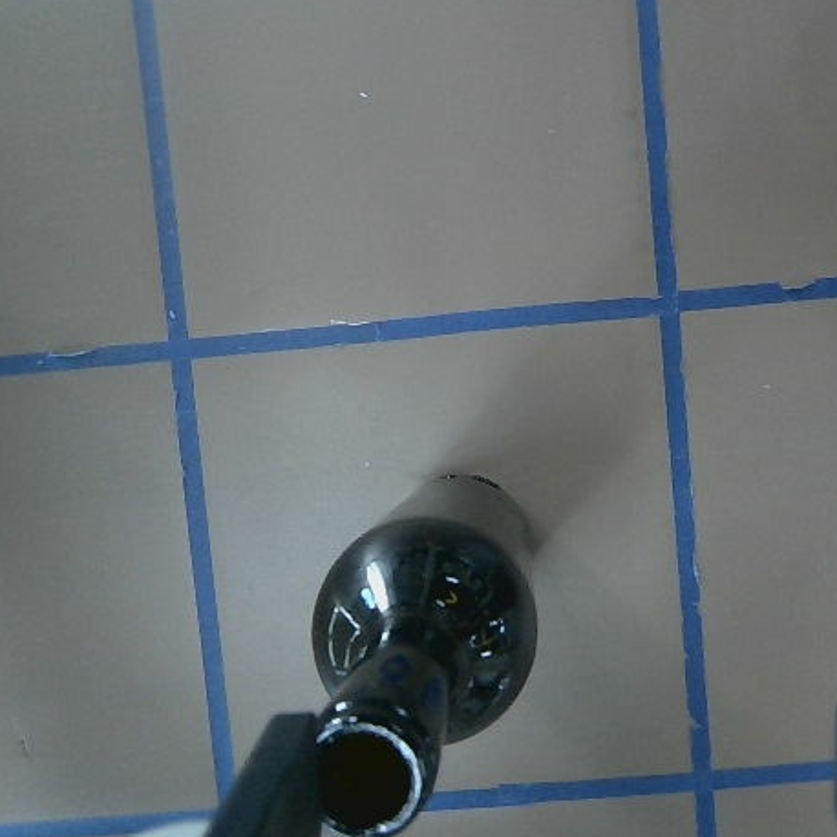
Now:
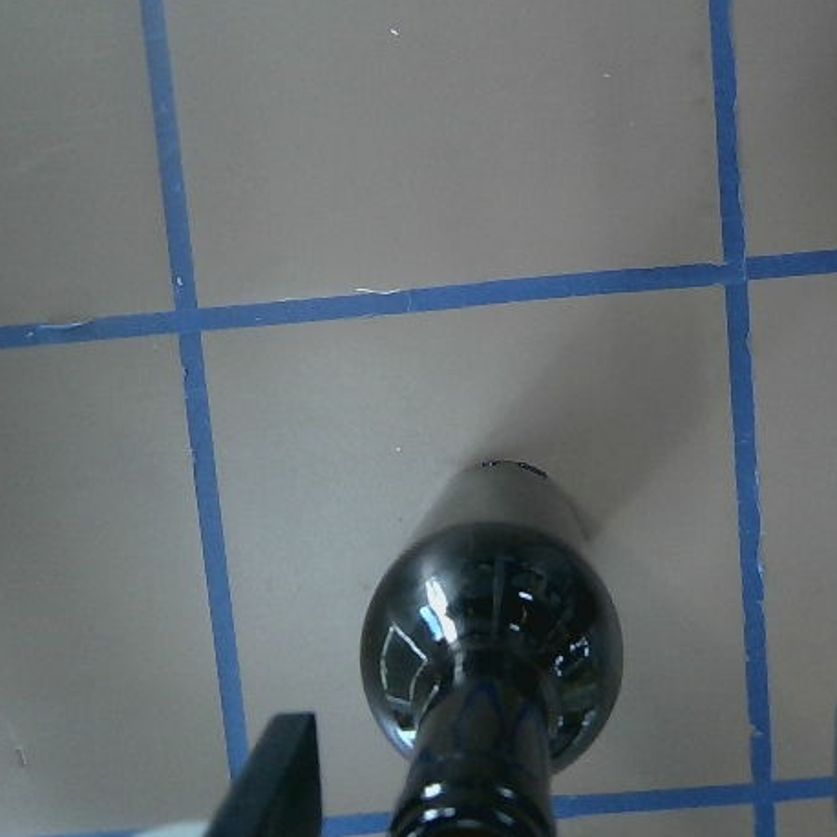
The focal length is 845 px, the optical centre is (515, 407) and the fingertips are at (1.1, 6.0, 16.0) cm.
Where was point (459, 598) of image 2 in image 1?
[392, 576]
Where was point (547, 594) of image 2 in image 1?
[471, 580]
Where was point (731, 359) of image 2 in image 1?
[666, 382]
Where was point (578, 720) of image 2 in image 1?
[494, 685]
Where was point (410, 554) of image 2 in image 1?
[356, 544]
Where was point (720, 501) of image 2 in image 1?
[658, 511]
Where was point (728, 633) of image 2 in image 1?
[668, 632]
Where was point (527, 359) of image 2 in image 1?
[482, 383]
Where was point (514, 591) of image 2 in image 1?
[442, 575]
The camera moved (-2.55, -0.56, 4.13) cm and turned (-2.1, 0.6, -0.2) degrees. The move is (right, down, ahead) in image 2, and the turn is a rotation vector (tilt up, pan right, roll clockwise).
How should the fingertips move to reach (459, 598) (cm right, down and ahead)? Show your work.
In image 1: (392, 576)
Lens distortion: small
With the camera's turn undone = (392, 576) rotated by (2.1, -0.6, 0.2) degrees = (383, 544)
Parallax in x = 383 − 459 = -76 px
Pixels from centre = 383 − 515 = -132 px
Depth = (focal length × move right − pixels from centre × move ahead) ÷ parallax = (845 × (-2.55) − (-132) × 4.13) ÷ (-76) = (-2154.75 − (-545.16)) ÷ (-76) = -1609.59 ÷ (-76) = 21.2 cm
Right of the camera = (x − centre x) × depth ÷ focal length = (459 − 515) × 21.2 ÷ 845 = -1.4 cm
Down from the camera = (y − centre y) × depth ÷ focal length = (598 − 407) × 21.2 ÷ 845 = 4.8 cm
Offset = (right, down, depth) − fingertips = (-1.4, 4.8, 21.2) − (1.1, 6.0, 16.0) = (-2.5, -1.2, 5.2) cm
If I closed now, would that point be between the fingertips? no
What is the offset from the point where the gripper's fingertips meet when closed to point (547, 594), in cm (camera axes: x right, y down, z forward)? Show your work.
In image 1: (471, 580)
Lens distortion: small
With the camera's turn undone = (471, 580) rotated by (2.1, -0.6, 0.2) degrees = (462, 548)
Parallax in x = 462 − 547 = -85 px
Pixels from centre = 462 − 515 = -53 px
Depth = (focal length × move right − pixels from centre × move ahead) ÷ parallax = (845 × (-2.55) − (-53) × 4.13) ÷ (-85) = (-2154.75 − (-218.89)) ÷ (-85) = -1935.86 ÷ (-85) = 22.8 cm
Right of the camera = (x − centre x) × depth ÷ focal length = (547 − 515) × 22.8 ÷ 845 = 0.9 cm
Down from the camera = (y − centre y) × depth ÷ focal length = (594 − 407) × 22.8 ÷ 845 = 5.0 cm
Offset = (right, down, depth) − fingertips = (0.9, 5.0, 22.8) − (1.1, 6.0, 16.0) = (-0.2, -1.0, 6.8) cm
If I closed now, would that point be between the fingertips? no
